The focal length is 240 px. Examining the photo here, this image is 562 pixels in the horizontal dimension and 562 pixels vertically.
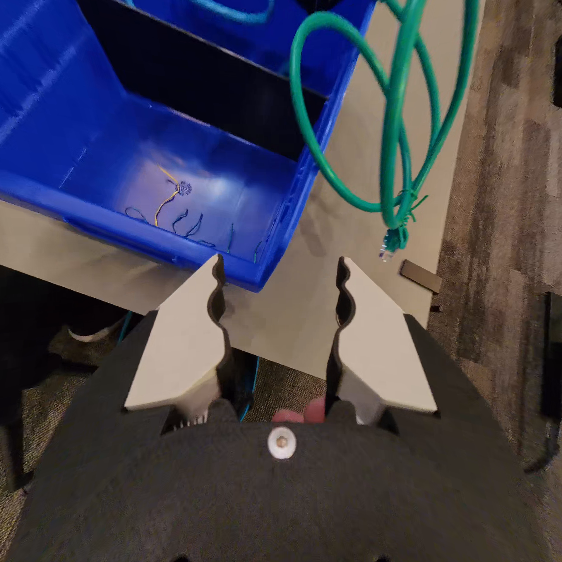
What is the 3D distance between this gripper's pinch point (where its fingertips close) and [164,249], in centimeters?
8.0

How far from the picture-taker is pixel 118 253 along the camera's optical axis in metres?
0.20

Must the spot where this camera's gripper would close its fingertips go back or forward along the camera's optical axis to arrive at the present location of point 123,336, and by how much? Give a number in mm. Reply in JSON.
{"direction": "forward", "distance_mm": 370}

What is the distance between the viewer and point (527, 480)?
3.134 feet

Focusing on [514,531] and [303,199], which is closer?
[514,531]

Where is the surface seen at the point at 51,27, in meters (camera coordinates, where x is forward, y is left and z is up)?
(0.163, 0.159, 0.176)

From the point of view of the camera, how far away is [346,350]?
75 mm

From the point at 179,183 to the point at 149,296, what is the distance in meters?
0.11

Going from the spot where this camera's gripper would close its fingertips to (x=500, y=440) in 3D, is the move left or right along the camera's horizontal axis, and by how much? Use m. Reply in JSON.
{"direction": "right", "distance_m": 0.050}

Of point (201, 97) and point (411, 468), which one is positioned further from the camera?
point (201, 97)

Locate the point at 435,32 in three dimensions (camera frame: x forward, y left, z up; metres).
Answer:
(0.338, -0.221, 0.356)

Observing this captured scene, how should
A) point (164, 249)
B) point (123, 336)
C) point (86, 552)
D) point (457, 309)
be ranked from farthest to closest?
point (457, 309) → point (123, 336) → point (164, 249) → point (86, 552)

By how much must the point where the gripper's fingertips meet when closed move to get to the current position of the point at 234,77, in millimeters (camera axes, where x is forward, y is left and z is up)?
(34, 37, 146)

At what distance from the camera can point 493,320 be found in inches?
42.07

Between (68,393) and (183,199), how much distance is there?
910 millimetres

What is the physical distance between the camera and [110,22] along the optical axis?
0.18 m

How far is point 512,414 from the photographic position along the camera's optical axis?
99.1 centimetres

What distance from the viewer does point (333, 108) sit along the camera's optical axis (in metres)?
0.14

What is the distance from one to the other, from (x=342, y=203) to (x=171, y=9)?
27.7cm

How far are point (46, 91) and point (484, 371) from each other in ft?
4.72

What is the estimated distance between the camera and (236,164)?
9.39 inches

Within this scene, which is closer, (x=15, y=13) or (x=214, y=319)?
(x=214, y=319)

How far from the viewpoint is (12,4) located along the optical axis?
0.469ft

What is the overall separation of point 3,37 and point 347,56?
218 millimetres

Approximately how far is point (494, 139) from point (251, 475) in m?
1.93

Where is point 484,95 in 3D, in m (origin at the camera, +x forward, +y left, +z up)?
(1.376, -1.186, 1.084)

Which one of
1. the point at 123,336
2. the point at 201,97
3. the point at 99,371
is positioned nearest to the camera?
the point at 99,371
